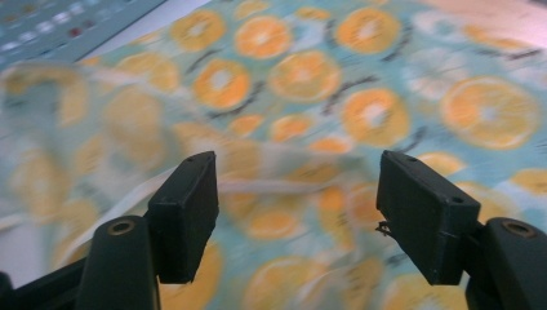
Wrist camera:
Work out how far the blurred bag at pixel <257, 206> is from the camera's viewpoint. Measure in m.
The camera is 0.171 m from the blurred bag at pixel <257, 206>.
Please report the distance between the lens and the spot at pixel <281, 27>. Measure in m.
Maybe 0.240 m.
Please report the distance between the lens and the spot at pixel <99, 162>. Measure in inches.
About 7.6 in from the camera.
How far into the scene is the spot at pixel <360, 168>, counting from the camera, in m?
Somewhere near 0.172 m.
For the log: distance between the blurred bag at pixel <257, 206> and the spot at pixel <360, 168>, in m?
Roughly 0.067 m.
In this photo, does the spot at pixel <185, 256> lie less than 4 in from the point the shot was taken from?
yes
